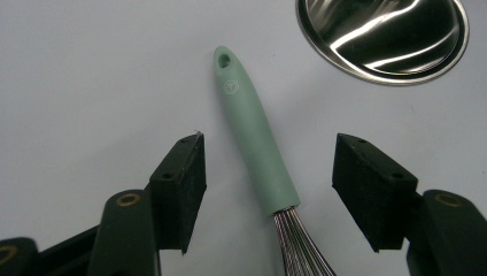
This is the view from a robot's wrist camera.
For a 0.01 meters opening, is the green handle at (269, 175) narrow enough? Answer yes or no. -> no
